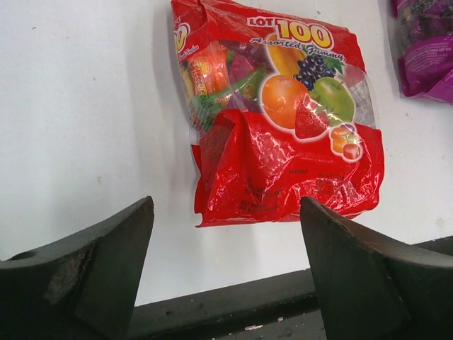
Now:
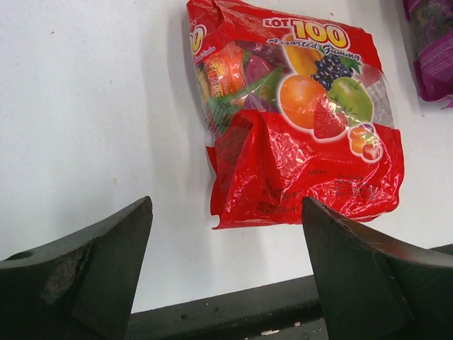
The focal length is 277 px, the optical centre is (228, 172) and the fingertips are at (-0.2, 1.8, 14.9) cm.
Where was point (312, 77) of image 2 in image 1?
[294, 77]
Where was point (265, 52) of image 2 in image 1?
[249, 52]
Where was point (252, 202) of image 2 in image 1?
[234, 201]
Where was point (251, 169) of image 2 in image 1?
[233, 168]
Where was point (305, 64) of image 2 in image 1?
[288, 64]
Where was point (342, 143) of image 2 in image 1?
[323, 143]
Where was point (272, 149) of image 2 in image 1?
[253, 148]
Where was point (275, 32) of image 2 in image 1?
[259, 32]
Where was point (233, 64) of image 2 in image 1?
[217, 64]
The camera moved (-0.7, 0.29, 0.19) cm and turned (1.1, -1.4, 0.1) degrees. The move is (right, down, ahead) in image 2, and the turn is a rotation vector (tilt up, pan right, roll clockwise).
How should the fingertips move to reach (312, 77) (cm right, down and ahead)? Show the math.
Match in image 1: (294, 77)
Lens distortion: small
With the camera's turn undone = (294, 77) rotated by (-1.1, 1.4, -0.1) degrees = (301, 82)
Shift in x = 301 − 312 = -11 px
Pixels from centre = 301 − 228 = 73 px
Depth = (focal length × move right − pixels from centre × move ahead) ÷ shift = (277 × (-0.7) − 73 × 0.19) ÷ (-11) = (-193.9 − 13.87) ÷ (-11) = -207.77 ÷ (-11) = 18.9 cm
Right of the camera = (x − centre x) × depth ÷ focal length = (312 − 228) × 18.9 ÷ 277 = 5.7 cm
Down from the camera = (y − centre y) × depth ÷ focal length = (77 − 172) × 18.9 ÷ 277 = -6.5 cm
Offset = (right, down, depth) − fingertips = (5.7, -6.5, 18.9) − (-0.2, 1.8, 14.9) = (5.9, -8.3, 4.0) cm
Would closing now pinch that exact spot? no
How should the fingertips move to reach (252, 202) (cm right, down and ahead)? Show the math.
Match in image 1: (234, 201)
Lens distortion: small
With the camera's turn undone = (234, 201) rotated by (-1.1, 1.4, -0.1) degrees = (241, 206)
Shift in x = 241 − 252 = -11 px
Pixels from centre = 241 − 228 = 13 px
Depth = (focal length × move right − pixels from centre × move ahead) ÷ shift = (277 × (-0.7) − 13 × 0.19) ÷ (-11) = (-193.9 − 2.47) ÷ (-11) = -196.37 ÷ (-11) = 17.9 cm
Right of the camera = (x − centre x) × depth ÷ focal length = (252 − 228) × 17.9 ÷ 277 = 1.6 cm
Down from the camera = (y − centre y) × depth ÷ focal length = (202 − 172) × 17.9 ÷ 277 = 1.9 cm
Offset = (right, down, depth) − fingertips = (1.6, 1.9, 17.9) − (-0.2, 1.8, 14.9) = (1.8, 0.1, 3.0) cm
Would closing now pinch that exact spot? no
